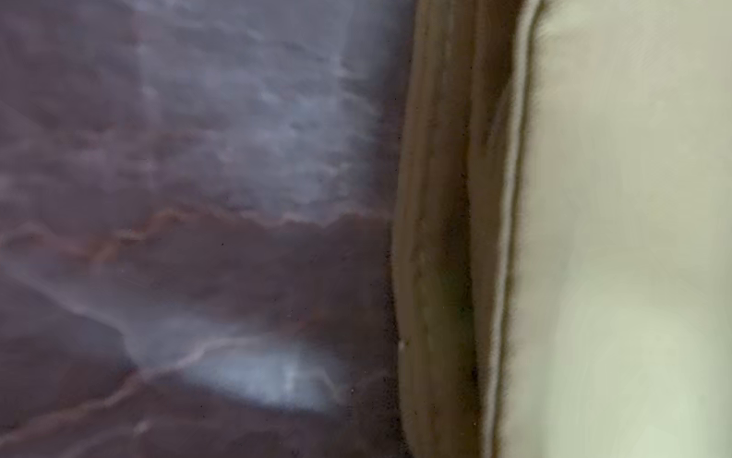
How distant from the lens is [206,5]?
69 millimetres

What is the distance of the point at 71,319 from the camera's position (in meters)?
0.070

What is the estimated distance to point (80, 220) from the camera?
68mm

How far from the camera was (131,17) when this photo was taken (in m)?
0.067

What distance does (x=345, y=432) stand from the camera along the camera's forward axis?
9.0 cm

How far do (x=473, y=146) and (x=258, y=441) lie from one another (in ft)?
0.145

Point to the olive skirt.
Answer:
(689, 202)

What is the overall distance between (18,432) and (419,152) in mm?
51

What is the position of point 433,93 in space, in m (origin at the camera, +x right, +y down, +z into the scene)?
(0.009, -0.017, 0.083)

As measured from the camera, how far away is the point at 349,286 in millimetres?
85

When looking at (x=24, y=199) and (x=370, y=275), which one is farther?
(x=370, y=275)

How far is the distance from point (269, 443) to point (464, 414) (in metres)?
0.026

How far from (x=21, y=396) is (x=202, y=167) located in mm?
26

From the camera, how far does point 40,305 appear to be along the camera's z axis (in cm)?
6.9

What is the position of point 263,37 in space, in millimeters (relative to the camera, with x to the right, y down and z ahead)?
(-11, -20, 73)

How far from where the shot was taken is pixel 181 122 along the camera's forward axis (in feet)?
0.232
